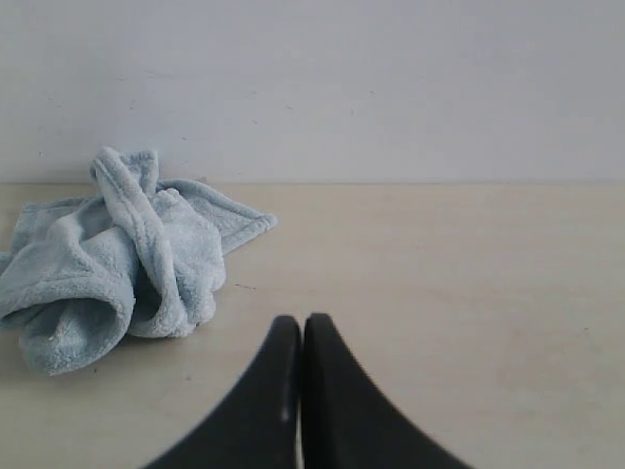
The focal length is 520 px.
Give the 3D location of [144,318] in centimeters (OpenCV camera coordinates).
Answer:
(-13.2, 6.6, 41.1)

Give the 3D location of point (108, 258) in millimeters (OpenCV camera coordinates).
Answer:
(-151, 18, 383)

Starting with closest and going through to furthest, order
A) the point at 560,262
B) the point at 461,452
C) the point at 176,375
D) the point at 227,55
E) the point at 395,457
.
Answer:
the point at 395,457, the point at 461,452, the point at 176,375, the point at 560,262, the point at 227,55

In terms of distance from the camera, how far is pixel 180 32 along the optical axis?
0.598m

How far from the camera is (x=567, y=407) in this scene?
14.34 inches

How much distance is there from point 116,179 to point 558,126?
506mm

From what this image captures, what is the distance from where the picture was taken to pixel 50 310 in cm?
39.2

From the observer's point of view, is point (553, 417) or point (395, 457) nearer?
point (395, 457)

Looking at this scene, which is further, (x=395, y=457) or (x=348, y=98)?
(x=348, y=98)

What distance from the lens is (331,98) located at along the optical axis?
629 mm

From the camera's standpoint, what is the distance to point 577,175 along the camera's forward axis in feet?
2.175

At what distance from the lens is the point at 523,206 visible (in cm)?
62.3

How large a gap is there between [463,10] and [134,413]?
506 mm

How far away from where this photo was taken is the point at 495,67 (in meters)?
0.594

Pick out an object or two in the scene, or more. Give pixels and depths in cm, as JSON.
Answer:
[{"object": "towel", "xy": [109, 260], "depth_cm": 38.2}]

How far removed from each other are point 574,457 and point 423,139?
0.411 meters

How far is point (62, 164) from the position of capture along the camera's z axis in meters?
0.709

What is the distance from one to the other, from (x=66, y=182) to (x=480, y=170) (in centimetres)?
56.0
